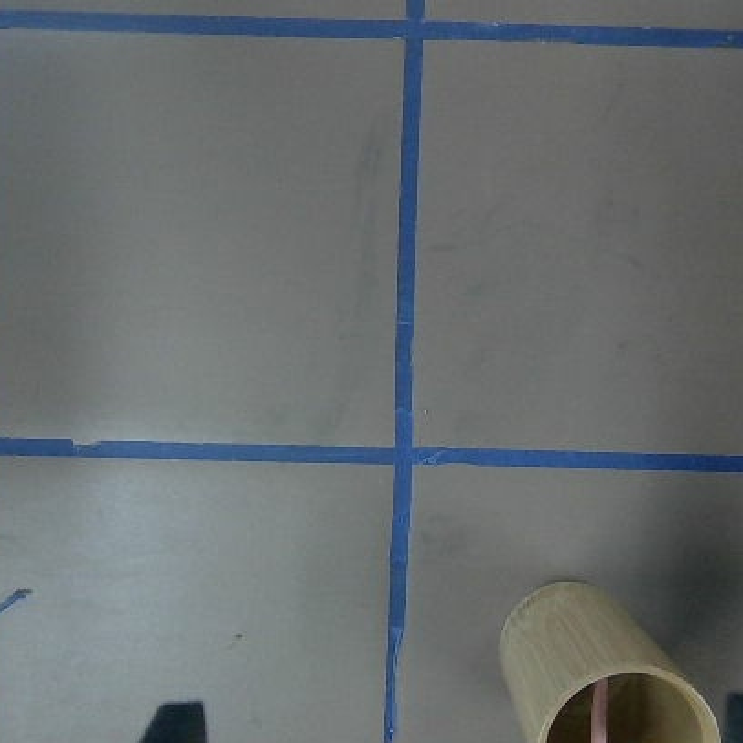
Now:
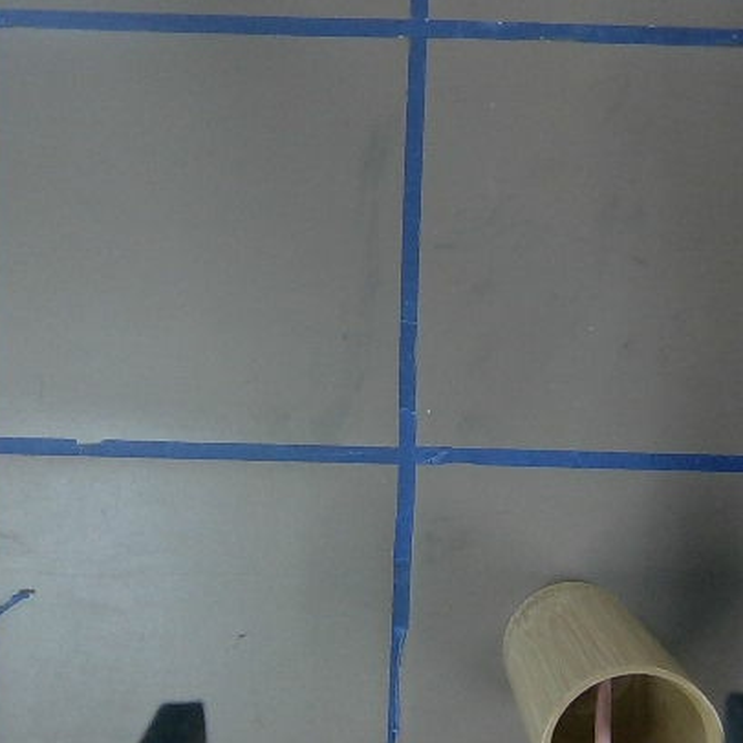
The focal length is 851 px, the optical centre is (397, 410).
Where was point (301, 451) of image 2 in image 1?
[297, 451]
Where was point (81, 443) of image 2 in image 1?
[77, 444]
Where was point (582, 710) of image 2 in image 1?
[578, 710]
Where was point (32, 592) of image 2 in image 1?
[28, 592]
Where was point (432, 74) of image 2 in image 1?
[428, 75]
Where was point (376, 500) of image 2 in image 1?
[372, 500]
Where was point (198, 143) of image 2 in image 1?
[195, 144]
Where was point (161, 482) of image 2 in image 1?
[158, 482]
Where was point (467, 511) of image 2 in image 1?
[464, 511]
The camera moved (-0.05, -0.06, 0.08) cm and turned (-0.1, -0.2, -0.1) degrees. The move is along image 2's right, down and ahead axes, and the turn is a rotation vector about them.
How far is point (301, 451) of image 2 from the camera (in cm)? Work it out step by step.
In image 1: (297, 451)
Lens distortion: small
Without the rotation = (297, 451) rotated by (0.1, 0.2, 0.1) degrees = (300, 449)
Disparity in y = 449 − 451 = -2 px, too small to triangulate
Depth ≈ 49.1 cm
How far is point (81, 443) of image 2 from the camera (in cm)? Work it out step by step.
In image 1: (77, 444)
Lens distortion: small
Without the rotation = (77, 444) rotated by (0.1, 0.2, 0.1) degrees = (80, 442)
Disparity in x = 80 − 81 = -1 px, too small to triangulate
Depth ≈ 49.0 cm
